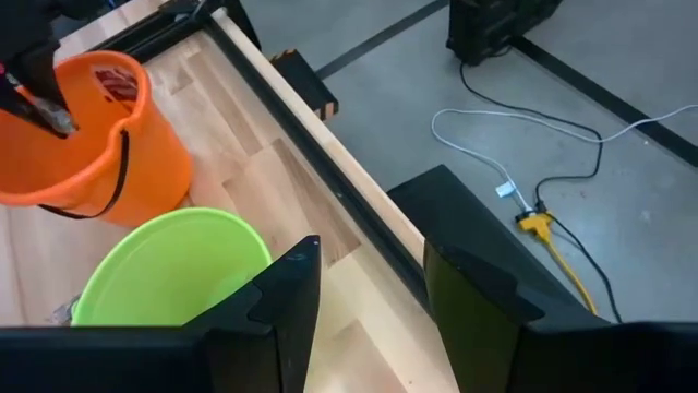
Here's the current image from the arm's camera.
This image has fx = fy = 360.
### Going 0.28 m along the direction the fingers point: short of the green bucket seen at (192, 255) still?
Nope

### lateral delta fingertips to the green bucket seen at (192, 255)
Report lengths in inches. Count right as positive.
-5.7

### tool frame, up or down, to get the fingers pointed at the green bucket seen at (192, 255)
down

